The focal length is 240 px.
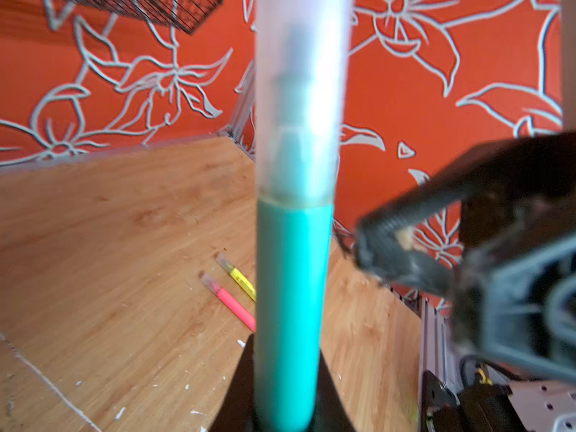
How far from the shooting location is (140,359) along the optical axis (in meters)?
0.288

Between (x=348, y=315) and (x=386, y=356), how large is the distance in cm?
9.6

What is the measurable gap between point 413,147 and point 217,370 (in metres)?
0.578

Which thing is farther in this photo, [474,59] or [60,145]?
[474,59]

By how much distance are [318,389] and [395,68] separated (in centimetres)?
63.2

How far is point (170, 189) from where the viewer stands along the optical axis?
0.476 meters

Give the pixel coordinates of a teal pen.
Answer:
(291, 299)

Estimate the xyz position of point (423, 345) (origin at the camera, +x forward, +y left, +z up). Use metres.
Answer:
(0.571, -0.304, -0.272)

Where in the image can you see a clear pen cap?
(302, 104)

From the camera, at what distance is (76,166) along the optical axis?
398 mm

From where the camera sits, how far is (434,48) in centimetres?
50.1

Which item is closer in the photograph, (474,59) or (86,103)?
(86,103)

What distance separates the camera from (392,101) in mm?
568

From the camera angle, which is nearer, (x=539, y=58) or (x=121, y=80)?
(x=121, y=80)

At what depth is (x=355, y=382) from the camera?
421 mm

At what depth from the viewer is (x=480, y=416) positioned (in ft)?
1.199

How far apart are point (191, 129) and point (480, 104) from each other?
66.3 cm

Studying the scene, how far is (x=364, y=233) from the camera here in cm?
7.4

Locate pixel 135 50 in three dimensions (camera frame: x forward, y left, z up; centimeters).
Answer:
(39.8, 26.6, 26.9)
